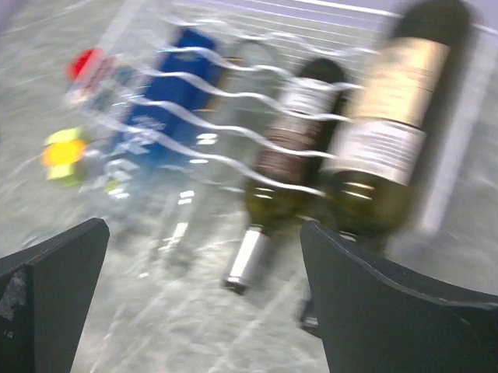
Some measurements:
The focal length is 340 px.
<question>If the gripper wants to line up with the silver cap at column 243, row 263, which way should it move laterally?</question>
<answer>right</answer>
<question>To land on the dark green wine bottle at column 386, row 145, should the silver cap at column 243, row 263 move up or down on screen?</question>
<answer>up</answer>
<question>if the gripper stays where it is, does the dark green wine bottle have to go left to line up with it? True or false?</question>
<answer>true</answer>
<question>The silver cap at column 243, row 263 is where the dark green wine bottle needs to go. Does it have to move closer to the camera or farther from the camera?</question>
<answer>farther</answer>
